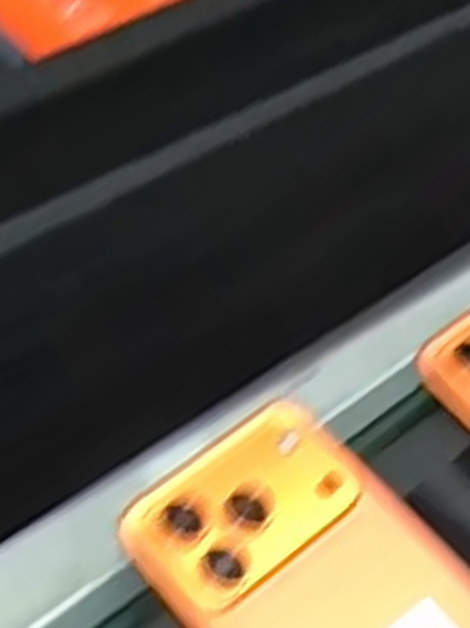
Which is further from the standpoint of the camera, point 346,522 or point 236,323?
point 236,323

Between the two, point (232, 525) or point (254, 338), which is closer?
point (232, 525)

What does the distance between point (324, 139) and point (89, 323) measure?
0.119 metres

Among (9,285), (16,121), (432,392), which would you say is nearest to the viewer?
(16,121)

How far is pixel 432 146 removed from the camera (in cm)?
41.6

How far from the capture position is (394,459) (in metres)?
0.389

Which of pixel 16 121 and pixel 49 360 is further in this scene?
pixel 49 360

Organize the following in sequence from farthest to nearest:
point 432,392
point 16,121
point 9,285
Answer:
point 9,285, point 432,392, point 16,121

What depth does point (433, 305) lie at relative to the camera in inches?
17.68

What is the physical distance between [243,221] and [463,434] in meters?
0.122

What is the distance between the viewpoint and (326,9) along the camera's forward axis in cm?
35.7

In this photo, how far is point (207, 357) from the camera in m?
0.461

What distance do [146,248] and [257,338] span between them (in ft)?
0.190

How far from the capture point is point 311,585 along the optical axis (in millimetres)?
349

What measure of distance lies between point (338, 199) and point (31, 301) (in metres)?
0.126

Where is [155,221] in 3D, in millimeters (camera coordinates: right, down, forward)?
(-31, -36, 443)

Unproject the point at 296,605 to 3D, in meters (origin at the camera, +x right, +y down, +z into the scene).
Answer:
(0.019, 0.091, 0.344)

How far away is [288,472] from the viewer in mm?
370

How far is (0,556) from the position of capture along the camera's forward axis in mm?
389

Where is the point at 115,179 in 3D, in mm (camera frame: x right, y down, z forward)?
(-36, -40, 345)

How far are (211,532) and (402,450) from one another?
0.080 m

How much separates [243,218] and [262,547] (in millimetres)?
142

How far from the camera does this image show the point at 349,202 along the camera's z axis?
43.4 centimetres
